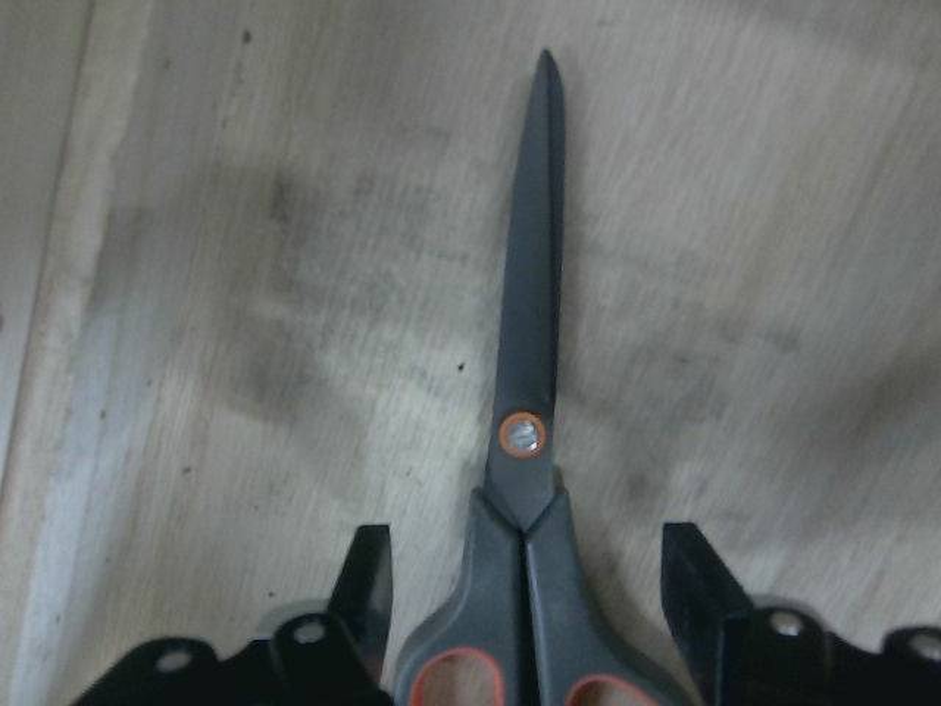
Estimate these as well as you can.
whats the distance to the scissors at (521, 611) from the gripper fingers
11mm
